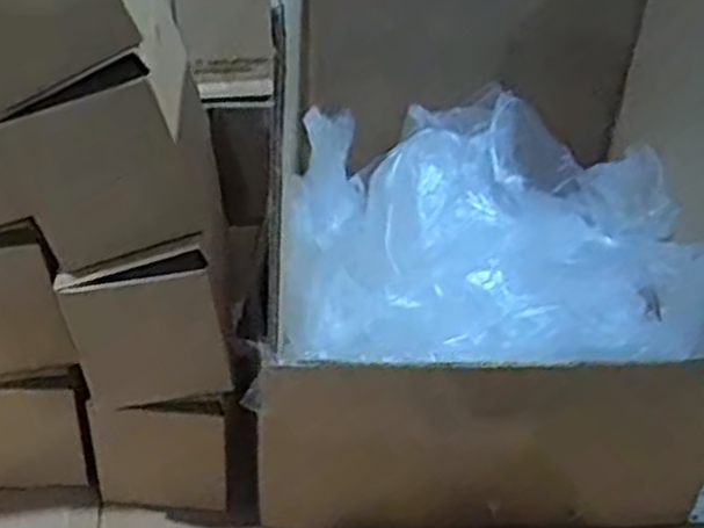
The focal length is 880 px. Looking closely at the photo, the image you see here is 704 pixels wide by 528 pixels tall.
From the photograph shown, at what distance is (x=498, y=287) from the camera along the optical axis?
0.575 m

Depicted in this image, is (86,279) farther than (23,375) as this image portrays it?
No

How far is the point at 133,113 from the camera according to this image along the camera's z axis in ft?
1.544

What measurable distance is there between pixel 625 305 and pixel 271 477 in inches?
10.30

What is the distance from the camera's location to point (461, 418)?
0.574 meters

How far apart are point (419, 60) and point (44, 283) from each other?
0.384 m

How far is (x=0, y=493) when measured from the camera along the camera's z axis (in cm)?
59.4

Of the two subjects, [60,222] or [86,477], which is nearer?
[60,222]

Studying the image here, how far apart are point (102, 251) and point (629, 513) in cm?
43.8

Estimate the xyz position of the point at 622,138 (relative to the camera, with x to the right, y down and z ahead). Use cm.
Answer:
(21.9, -10.0, 74.8)

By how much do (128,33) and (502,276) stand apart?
279 mm

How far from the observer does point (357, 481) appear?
1.907 feet

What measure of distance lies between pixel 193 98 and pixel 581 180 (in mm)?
318

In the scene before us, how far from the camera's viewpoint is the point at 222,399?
1.789 ft

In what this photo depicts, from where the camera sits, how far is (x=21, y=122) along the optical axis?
0.468 m

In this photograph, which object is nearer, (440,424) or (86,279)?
(86,279)

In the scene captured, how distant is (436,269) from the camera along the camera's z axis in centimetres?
57.5

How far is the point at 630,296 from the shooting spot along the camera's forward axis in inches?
23.63

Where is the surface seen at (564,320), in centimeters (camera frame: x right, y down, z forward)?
(13.1, 3.7, 55.5)

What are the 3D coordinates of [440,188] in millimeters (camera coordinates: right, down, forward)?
(59, -50, 616)

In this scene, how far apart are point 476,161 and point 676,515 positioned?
309 millimetres
